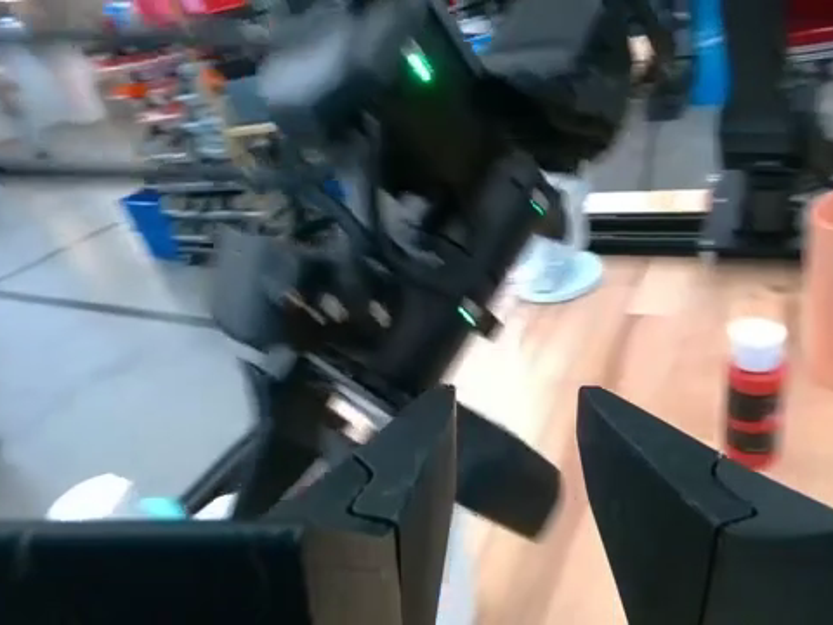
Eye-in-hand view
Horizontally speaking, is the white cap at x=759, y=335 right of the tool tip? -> Yep.
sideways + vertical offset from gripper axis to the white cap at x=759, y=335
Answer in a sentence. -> The alignment correction needed for the white cap at x=759, y=335 in the gripper's frame is 0.156 m to the right and 0.064 m down.
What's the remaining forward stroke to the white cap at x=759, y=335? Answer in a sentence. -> Ignoring sideways offset, the white cap at x=759, y=335 is ahead of the fingertips along the gripper's axis by 0.202 m.
